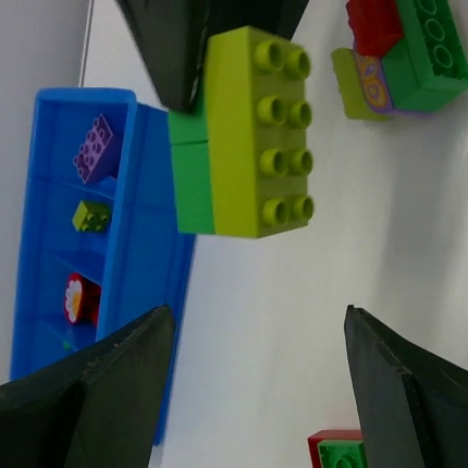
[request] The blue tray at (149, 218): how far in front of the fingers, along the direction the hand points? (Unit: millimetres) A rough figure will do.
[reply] About 181 mm along the axis.
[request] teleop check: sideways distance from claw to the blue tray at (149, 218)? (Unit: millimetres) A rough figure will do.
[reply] Looks like 100 mm to the left.
